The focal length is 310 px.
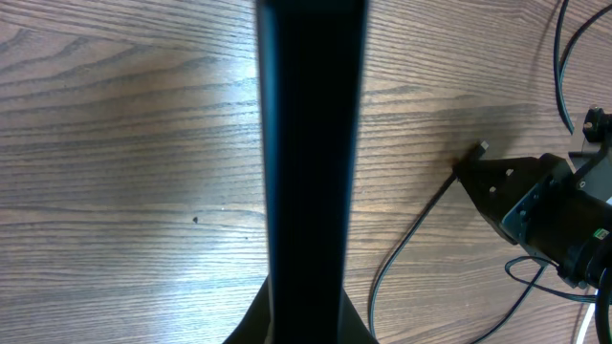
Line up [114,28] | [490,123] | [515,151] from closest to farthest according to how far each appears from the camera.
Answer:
1. [114,28]
2. [490,123]
3. [515,151]

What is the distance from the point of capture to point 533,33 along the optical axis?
1.062 ft

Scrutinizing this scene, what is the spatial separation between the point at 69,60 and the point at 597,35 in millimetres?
518

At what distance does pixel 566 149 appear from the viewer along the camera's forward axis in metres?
0.39

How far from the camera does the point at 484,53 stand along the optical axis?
0.31m

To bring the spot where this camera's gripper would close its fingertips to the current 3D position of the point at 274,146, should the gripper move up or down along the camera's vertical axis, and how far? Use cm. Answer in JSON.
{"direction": "up", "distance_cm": 3.8}

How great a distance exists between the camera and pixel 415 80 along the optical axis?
0.29m

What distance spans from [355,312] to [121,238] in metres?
0.24

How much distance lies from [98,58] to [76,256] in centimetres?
15.1

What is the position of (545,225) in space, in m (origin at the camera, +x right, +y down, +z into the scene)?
(0.181, 0.040, 0.233)

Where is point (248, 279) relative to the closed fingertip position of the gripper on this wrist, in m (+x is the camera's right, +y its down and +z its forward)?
(-0.054, 0.067, 0.197)

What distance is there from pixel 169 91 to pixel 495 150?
0.34m

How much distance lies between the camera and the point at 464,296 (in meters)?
0.40

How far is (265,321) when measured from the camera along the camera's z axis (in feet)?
0.22

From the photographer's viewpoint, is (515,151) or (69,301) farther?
(515,151)

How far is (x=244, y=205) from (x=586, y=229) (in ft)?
0.84

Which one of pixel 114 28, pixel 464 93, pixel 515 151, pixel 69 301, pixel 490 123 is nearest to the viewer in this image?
pixel 114 28

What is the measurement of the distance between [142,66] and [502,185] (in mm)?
295

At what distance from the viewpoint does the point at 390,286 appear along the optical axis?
351 millimetres

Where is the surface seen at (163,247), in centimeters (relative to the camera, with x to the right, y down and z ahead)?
(-12.0, 6.2, 26.0)

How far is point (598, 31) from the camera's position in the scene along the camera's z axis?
0.35m

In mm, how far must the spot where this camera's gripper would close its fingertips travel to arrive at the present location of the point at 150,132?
194

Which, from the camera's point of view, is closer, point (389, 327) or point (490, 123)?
point (490, 123)

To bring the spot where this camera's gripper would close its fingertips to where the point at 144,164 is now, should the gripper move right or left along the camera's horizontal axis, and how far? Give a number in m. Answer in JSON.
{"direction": "left", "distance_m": 0.124}

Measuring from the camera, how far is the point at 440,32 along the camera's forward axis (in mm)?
290

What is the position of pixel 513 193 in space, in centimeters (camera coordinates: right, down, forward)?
(15.9, 1.6, 23.8)

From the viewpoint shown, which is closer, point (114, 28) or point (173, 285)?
point (114, 28)
